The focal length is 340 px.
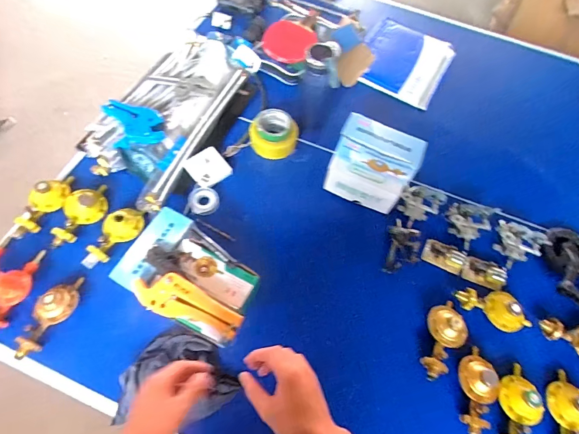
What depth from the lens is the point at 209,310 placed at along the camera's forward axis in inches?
24.85

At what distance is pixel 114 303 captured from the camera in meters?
0.748

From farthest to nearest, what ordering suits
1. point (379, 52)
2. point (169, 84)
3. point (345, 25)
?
point (379, 52) → point (345, 25) → point (169, 84)

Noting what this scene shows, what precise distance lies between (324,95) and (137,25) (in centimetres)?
175.2

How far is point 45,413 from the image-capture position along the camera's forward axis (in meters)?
1.303

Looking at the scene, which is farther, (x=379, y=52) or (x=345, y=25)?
(x=379, y=52)

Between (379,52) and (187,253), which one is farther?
(379,52)

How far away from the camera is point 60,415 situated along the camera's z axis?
131.6 centimetres

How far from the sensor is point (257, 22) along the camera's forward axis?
43.19 inches

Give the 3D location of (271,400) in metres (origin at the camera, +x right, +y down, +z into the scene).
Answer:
(-0.024, 0.241, 0.451)

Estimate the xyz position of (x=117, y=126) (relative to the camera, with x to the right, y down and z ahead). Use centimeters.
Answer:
(-42.9, -22.6, 85.5)

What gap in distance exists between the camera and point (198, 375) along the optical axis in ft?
1.647

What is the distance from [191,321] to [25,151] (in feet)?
3.951

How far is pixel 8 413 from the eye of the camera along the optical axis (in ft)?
4.142

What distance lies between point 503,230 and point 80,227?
0.970 meters

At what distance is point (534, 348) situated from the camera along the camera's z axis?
70.7 cm

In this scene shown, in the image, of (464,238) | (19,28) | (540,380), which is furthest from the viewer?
(19,28)

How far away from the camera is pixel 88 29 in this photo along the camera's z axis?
6.509ft

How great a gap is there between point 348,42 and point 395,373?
91.2 cm

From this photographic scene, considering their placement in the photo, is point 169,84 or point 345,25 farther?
point 345,25

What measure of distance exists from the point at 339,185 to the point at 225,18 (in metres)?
0.696

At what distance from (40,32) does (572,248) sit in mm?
2571

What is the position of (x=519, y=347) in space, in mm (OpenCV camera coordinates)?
(472, 268, 705)
